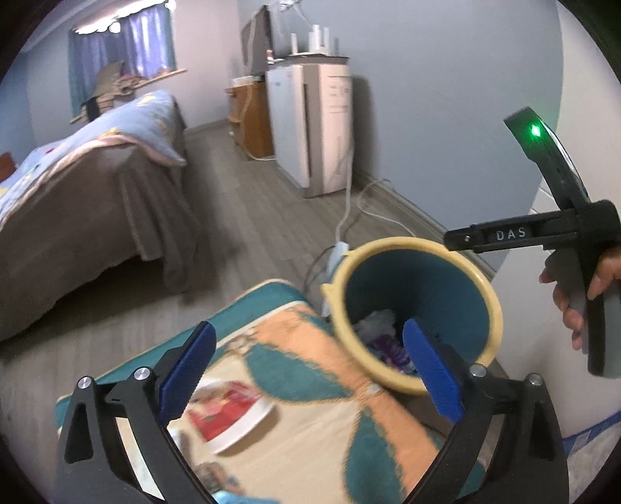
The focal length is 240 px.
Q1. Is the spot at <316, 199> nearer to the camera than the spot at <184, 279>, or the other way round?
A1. The spot at <184, 279>.

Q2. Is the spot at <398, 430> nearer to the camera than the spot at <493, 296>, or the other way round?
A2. The spot at <398, 430>.

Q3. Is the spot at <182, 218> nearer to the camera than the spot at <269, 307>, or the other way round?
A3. The spot at <269, 307>.

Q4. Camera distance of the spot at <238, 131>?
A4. 54.9 in.

